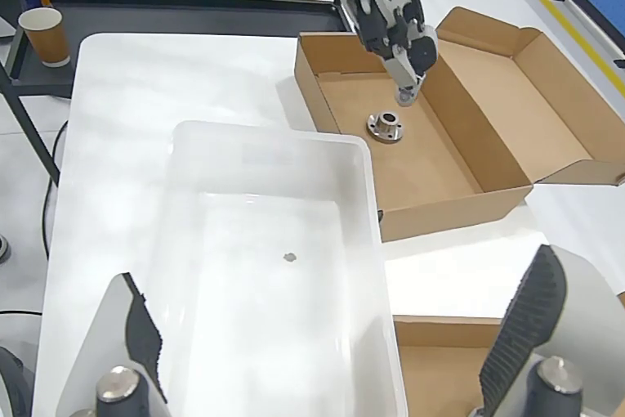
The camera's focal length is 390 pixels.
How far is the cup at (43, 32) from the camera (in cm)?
77.3
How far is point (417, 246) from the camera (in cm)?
46.9
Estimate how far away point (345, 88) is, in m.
0.590
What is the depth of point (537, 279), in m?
0.093
